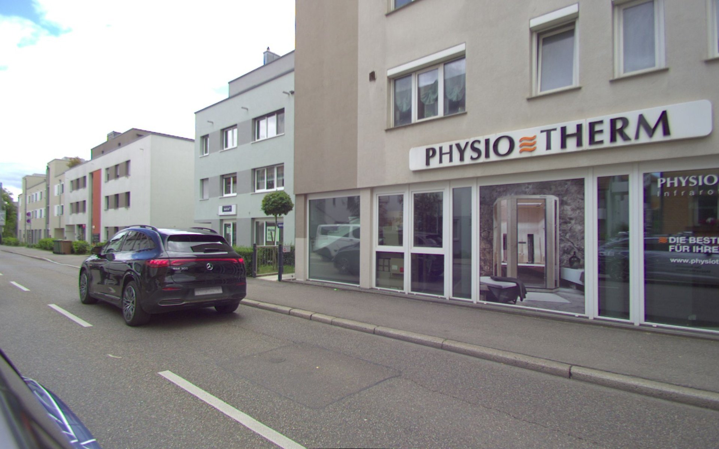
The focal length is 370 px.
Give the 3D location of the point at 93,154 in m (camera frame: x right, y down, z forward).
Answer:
(-31.95, -8.15, 45.75)

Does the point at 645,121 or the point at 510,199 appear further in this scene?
the point at 510,199

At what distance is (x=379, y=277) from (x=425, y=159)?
3.13 meters

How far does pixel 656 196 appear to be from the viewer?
577 cm

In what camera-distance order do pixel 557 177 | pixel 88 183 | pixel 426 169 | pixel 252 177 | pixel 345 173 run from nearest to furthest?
pixel 557 177, pixel 426 169, pixel 345 173, pixel 252 177, pixel 88 183

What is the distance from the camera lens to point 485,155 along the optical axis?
725 centimetres

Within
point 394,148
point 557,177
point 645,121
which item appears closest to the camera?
point 645,121

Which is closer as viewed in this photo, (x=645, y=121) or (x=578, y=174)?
(x=645, y=121)

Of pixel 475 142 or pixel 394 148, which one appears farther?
pixel 394 148

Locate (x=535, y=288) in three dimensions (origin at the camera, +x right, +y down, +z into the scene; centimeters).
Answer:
(335, 117, 691)

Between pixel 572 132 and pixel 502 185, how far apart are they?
151 centimetres

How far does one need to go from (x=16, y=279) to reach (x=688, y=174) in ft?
60.3

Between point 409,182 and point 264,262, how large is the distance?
155 inches

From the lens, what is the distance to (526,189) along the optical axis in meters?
7.06

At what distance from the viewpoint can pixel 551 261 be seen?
6734 millimetres

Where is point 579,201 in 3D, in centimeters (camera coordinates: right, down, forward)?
(390, -37, 647)

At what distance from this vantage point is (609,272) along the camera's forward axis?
6.22 m

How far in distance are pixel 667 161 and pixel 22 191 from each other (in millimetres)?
97832

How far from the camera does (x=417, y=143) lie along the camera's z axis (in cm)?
840

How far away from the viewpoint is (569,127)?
631 centimetres

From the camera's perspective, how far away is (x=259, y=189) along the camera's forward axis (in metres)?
21.1

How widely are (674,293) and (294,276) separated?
866 centimetres

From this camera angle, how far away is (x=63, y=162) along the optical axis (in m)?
54.8
